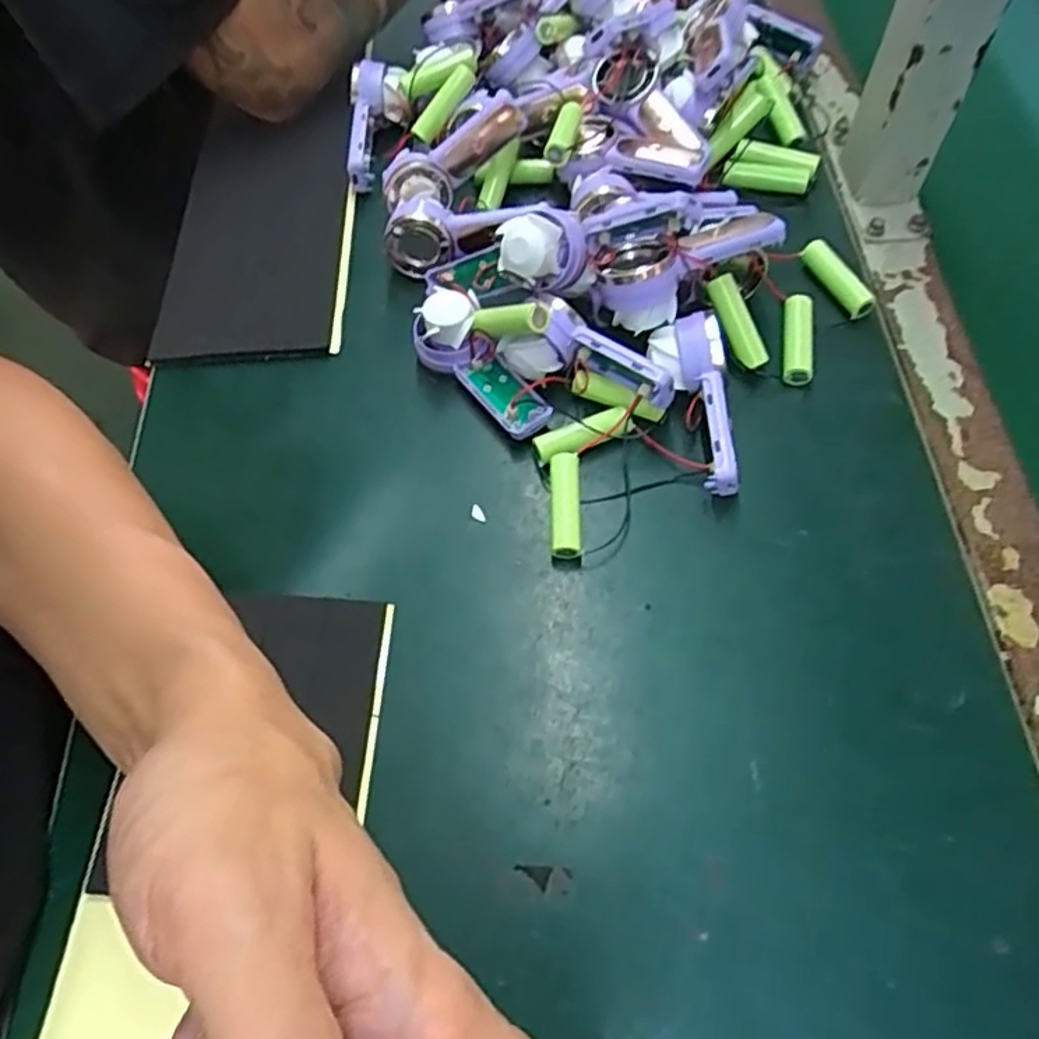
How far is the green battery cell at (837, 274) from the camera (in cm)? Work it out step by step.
Opposite edges: (807, 243), (867, 314)
True size ≈ 5.1 cm
Size in the image = sqrt((867 - 807)^2 + (314 - 243)^2) = 93 px
Focal length ≈ 780 px
Depth = focal length * true size / size in the image = 780 * 5.1 / 93 = 42.8 cm
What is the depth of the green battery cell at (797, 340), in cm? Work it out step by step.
Opposite edges: (797, 293), (797, 387)
True size ≈ 4.9 cm
Size in the image = 387 - 293 = 94 px
Depth = focal length * true size / size in the image = 780 * 4.9 / 94 = 40.7 cm
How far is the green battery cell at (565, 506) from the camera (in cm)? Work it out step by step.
Opposite edges: (563, 452), (566, 561)
True size ≈ 5.2 cm
Size in the image = sqrt((566 - 563)^2 + (561 - 452)^2) = 109 px
Depth = focal length * true size / size in the image = 780 * 5.2 / 109 = 37.2 cm
